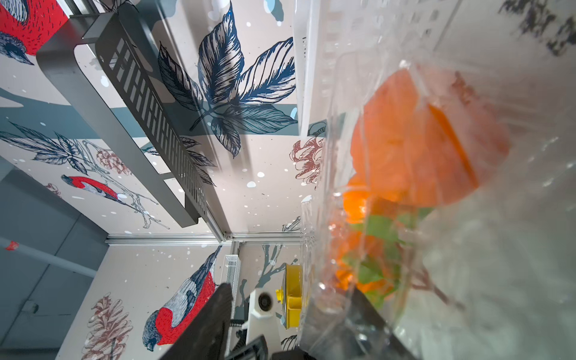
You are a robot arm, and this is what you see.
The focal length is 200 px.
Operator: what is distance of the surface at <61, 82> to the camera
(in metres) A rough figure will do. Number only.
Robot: 0.23
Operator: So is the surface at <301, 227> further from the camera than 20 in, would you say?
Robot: Yes.
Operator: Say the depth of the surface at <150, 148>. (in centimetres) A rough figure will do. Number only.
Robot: 34
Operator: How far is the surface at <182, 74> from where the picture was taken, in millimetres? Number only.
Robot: 401
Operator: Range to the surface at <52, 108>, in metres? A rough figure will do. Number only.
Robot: 0.46
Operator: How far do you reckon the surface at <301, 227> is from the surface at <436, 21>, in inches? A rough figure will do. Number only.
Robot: 32
